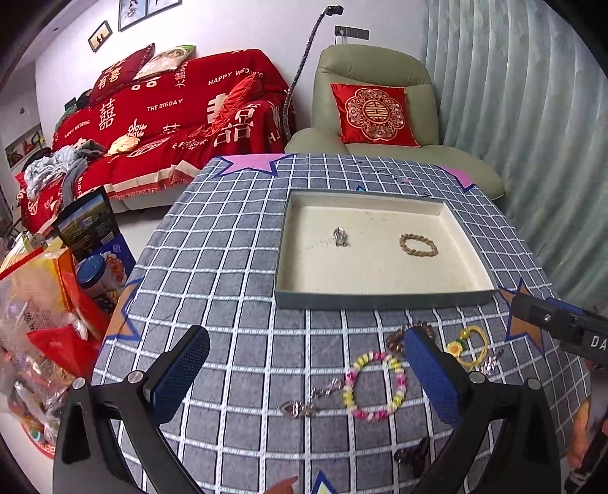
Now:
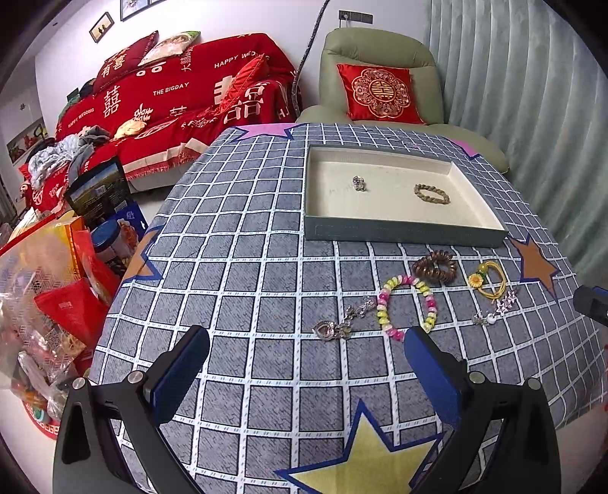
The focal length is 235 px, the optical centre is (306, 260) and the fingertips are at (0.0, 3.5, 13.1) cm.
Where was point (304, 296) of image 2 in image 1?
[273, 372]
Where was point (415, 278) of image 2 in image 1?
[387, 354]
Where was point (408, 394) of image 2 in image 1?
[367, 467]
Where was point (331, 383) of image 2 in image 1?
[294, 456]
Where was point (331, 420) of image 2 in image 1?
[293, 486]
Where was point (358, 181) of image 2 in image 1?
[339, 234]
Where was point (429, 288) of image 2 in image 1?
[401, 363]
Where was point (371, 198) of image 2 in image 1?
[352, 256]
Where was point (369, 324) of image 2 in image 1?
[335, 403]
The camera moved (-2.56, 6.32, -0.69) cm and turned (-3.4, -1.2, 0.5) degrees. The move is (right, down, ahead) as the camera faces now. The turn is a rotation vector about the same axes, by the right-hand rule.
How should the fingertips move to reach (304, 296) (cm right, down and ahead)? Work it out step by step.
Match in image 1: (273, 372)
Lens distortion: too large to triangulate
Depth by eye ≈ 22.2 cm
Right of the camera = (x − centre x) × depth / focal length = (304 − 306) × 22.2 / 235 = -0.2 cm
Down from the camera = (y − centre y) × depth / focal length = (296 − 260) × 22.2 / 235 = 3.4 cm
From the fingertips = (right, down, depth) − fingertips = (-0.2, 3.4, 22.2) − (0.0, 3.5, 13.1) = (-0.2, -0.1, 9.1) cm
Is that point where the fingertips would close? no
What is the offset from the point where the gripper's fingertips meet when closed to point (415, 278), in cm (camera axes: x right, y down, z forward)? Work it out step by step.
Match in image 1: (387, 354)
Lens distortion: too large to triangulate
Depth by eye ≈ 22.4 cm
Right of the camera ≈ 11.2 cm
Down from the camera ≈ 1.9 cm
From the fingertips = (right, down, depth) − fingertips = (11.2, 1.9, 22.4) − (0.0, 3.5, 13.1) = (11.2, -1.6, 9.3) cm
Is that point where the fingertips would close? no
